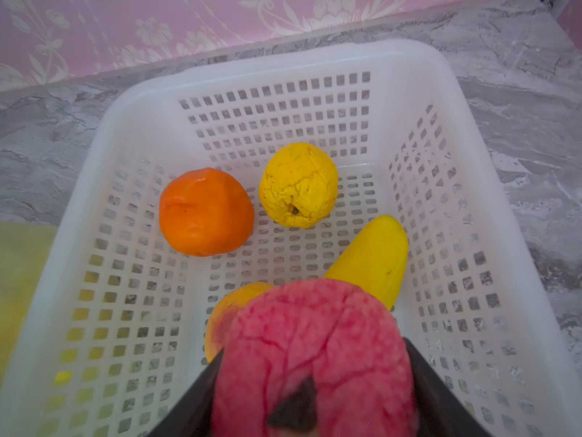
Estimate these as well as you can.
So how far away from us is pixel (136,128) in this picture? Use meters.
Approximately 0.211 m.
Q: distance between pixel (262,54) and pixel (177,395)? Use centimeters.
Approximately 39.8 cm.
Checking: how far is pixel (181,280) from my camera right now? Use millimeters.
Approximately 232 mm.
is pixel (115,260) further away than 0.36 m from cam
No.
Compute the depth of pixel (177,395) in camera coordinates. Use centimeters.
Approximately 21.0 cm.
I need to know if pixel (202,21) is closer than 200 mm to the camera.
No.
